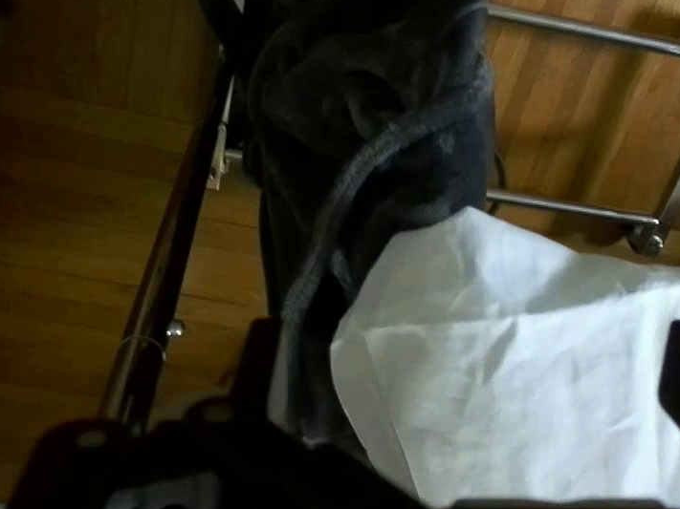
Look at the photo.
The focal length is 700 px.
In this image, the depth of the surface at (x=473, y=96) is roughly 13.6 inches.
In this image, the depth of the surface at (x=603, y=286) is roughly 11.8 inches.
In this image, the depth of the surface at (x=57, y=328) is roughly 48.1 inches.
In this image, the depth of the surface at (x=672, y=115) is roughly 42.6 inches.
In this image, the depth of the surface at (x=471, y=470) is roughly 11.2 inches.
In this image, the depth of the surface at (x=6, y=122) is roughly 41.1 inches.
